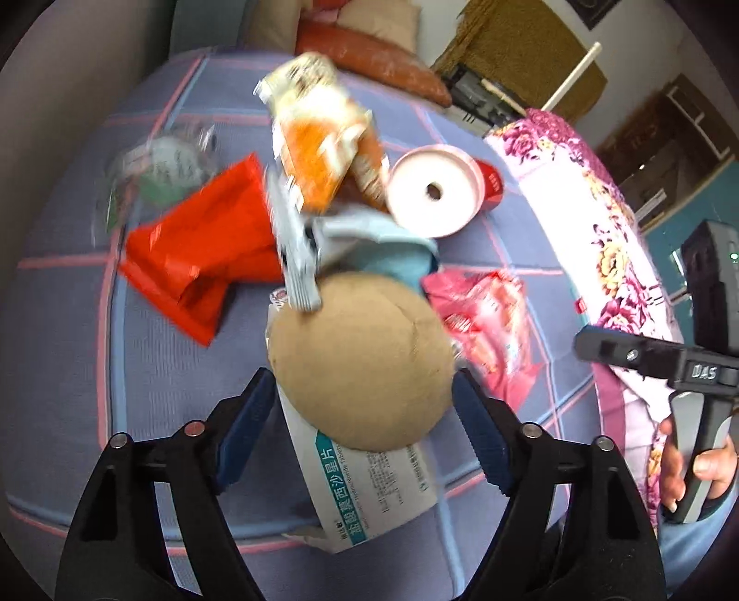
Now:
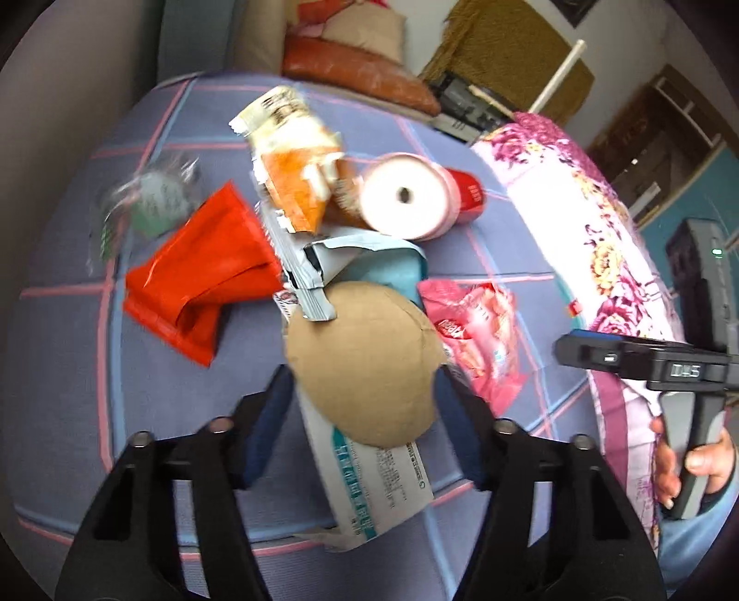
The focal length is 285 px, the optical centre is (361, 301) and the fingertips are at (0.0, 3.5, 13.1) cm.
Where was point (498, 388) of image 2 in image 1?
[512, 384]
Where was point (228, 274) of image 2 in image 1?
[241, 249]
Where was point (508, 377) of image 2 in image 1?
[522, 372]
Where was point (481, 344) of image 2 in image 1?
[492, 337]
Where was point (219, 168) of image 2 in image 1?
[235, 141]
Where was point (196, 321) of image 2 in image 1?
[203, 298]
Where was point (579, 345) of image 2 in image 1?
[600, 340]
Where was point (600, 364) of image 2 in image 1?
[620, 361]
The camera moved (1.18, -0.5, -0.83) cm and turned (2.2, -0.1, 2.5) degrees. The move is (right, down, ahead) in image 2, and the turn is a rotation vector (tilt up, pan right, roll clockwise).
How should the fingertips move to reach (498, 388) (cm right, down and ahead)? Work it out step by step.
Same point in image 1: (512, 384)
Lens distortion: too large to triangulate
Depth ≈ 15.1 cm
Right of the camera ≈ 8.2 cm
Down from the camera ≈ 5.2 cm
Offset = (right, down, depth) - fingertips = (8.2, 5.2, 15.1) - (0.0, 3.5, 13.1) = (8.2, 1.7, 2.0) cm
Between the fingers? no
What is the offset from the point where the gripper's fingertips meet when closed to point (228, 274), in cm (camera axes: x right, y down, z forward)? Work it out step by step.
Same point in image 1: (241, 249)
Lens distortion: too large to triangulate
Depth ≈ 13.9 cm
Right of the camera ≈ -7.0 cm
Down from the camera ≈ -1.4 cm
Offset = (right, down, depth) - fingertips = (-7.0, -1.4, 13.9) - (0.0, 3.5, 13.1) = (-7.0, -4.9, 0.8) cm
Between the fingers? no
